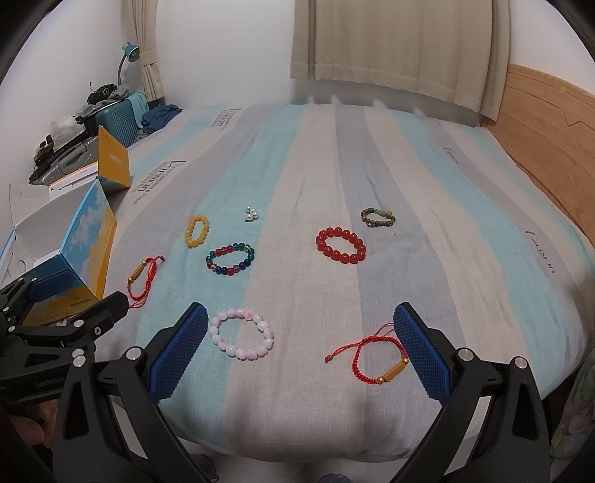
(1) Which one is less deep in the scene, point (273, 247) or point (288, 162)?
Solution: Point (273, 247) sits closer.
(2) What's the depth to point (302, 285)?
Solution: Roughly 29.5 cm from the viewpoint.
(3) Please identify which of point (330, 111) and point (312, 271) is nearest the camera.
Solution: Pretty sure it's point (312, 271).
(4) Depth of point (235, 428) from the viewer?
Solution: It's 16.3 cm away.
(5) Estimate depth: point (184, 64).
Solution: Around 90.0 cm.
